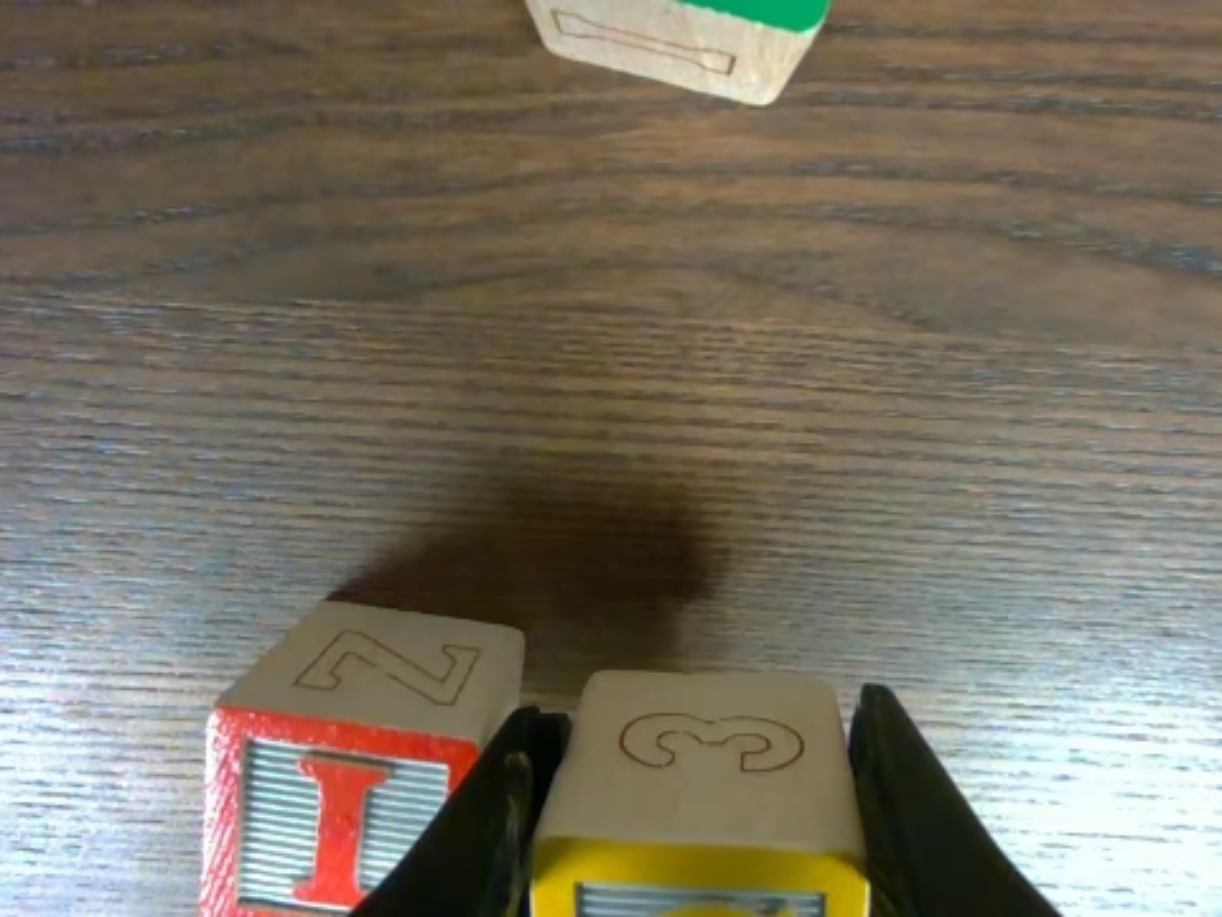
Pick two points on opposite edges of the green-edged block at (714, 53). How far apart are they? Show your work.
Actual span: about 3.3 cm
Endpoints: (551, 53), (805, 53)
Span in the image = 805 - 551 = 254 px
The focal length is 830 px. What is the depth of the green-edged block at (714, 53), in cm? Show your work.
Distance = focal length * actual span / span in the image = 830 * 3.3 / 254 = 10.8 cm
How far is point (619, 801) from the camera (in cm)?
7.6
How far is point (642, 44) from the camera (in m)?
0.103
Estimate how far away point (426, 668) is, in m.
0.105
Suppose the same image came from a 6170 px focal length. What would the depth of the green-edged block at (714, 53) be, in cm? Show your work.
Distance = focal length * actual span / span in the image = 6170 * 3.3 / 254 = 80.2 cm
